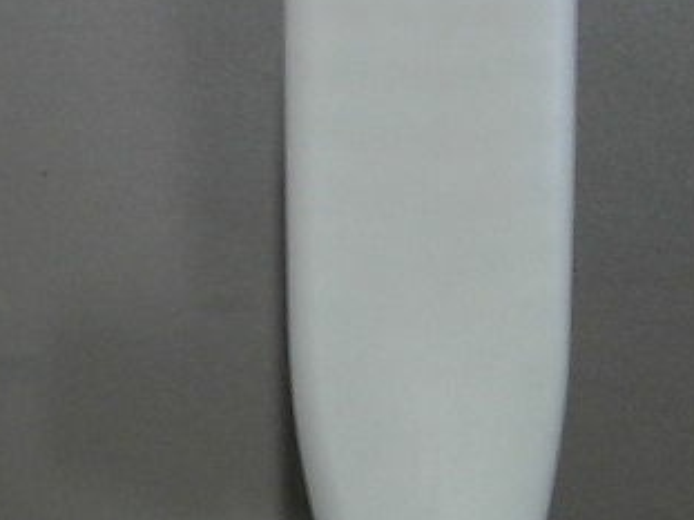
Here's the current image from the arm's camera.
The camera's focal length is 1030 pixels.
The spot at pixel (387, 54) has a depth from the camera of 13 cm.
The spot at pixel (579, 420) has a depth from the camera of 21 cm.
The spot at pixel (367, 233) has a depth from the camera of 13 cm.
The spot at pixel (170, 179) has a depth from the camera of 22 cm.
